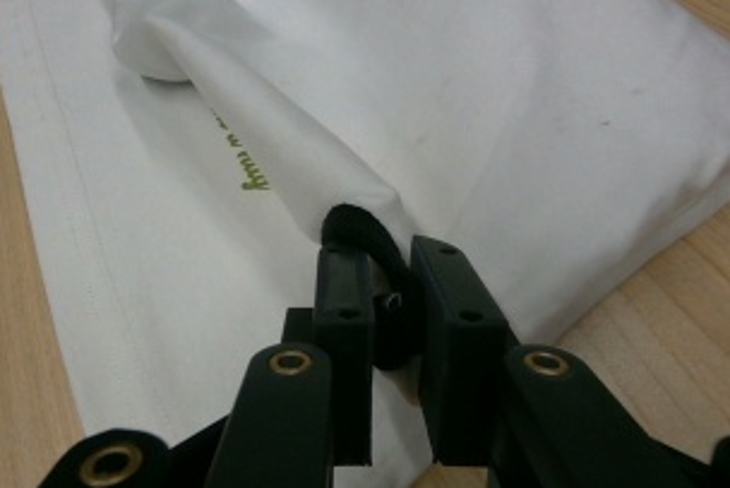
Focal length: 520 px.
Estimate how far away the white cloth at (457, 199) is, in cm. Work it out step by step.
Real size: about 20.8 cm
Opposite edges: (27, 199), (728, 199)
Size in the image = 728 - 27 = 701 px
Depth = focal length * real size / size in the image = 520 * 20.8 / 701 = 15.4 cm
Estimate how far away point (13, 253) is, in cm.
16.2
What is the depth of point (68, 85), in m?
0.201
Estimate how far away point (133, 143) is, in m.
0.179
